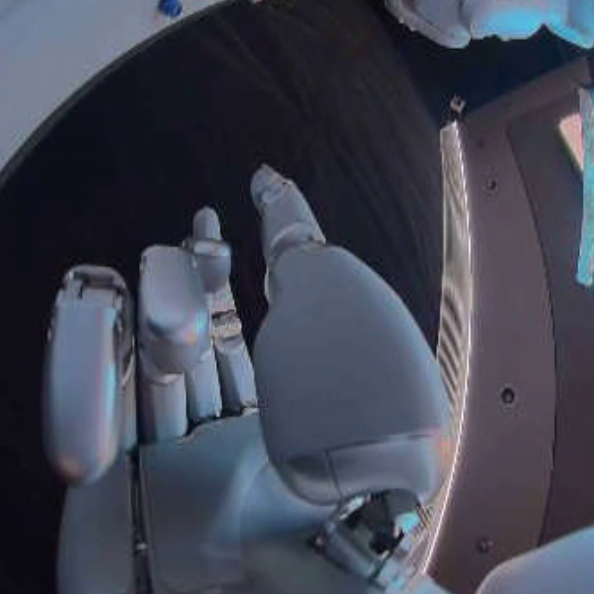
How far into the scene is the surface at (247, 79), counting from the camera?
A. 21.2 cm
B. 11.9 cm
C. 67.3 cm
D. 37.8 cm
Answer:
C
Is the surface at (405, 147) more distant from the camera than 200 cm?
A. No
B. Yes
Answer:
A
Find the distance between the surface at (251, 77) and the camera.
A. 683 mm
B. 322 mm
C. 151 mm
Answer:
A
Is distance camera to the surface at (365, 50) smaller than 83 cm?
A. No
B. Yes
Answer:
A
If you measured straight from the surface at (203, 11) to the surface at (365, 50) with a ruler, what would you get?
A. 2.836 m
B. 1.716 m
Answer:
B
